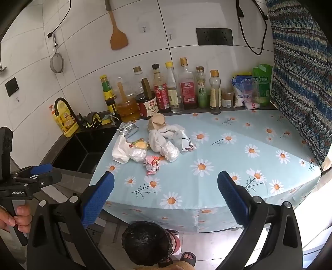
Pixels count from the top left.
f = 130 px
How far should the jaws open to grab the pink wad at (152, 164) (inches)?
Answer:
1.7 inches wide.
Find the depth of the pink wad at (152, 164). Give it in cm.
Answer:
Estimated at 36.0 centimetres.
